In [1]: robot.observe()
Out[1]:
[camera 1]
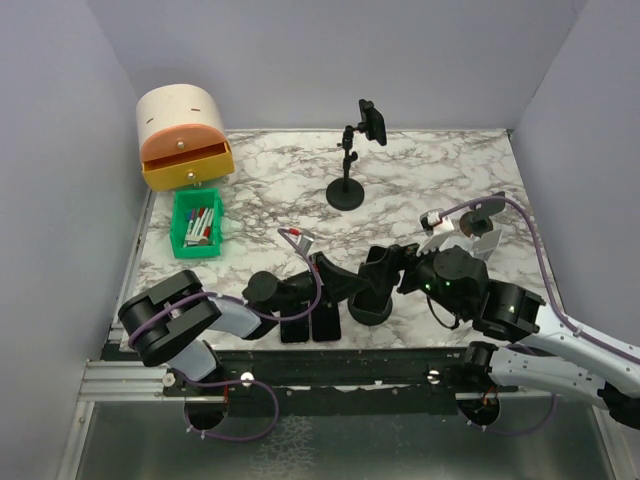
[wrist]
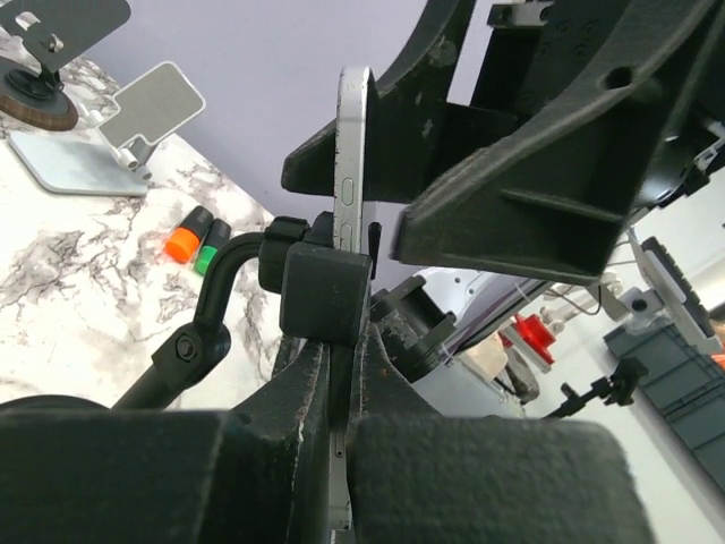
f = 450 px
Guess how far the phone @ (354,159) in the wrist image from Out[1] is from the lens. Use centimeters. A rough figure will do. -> 12 cm
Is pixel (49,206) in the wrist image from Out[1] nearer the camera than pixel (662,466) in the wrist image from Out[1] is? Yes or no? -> yes
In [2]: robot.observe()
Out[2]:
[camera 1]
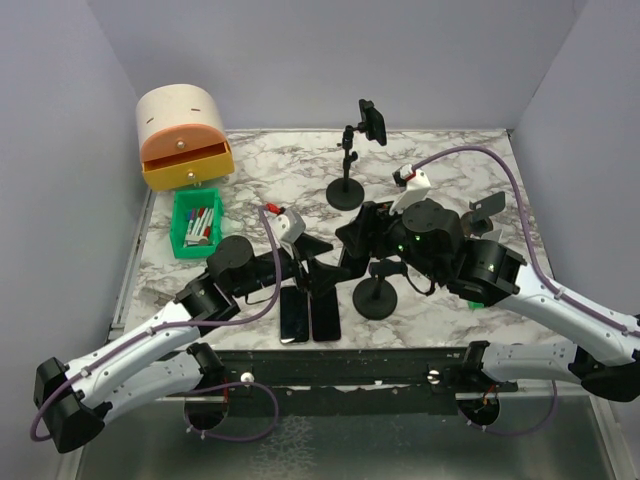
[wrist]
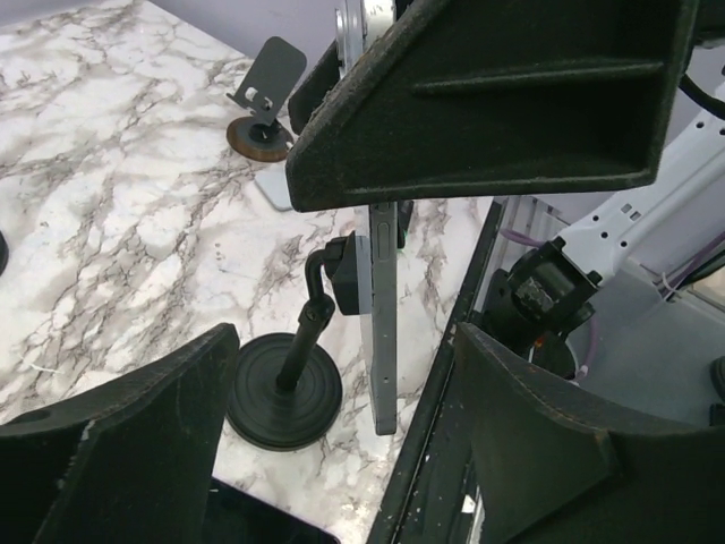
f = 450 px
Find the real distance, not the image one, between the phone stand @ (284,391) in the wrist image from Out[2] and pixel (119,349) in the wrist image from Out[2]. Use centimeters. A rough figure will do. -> 15 cm
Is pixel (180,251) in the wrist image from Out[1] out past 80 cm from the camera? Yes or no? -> no
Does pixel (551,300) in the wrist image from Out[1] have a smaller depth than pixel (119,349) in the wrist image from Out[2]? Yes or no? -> no
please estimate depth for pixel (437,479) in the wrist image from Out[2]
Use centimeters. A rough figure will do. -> 42 cm
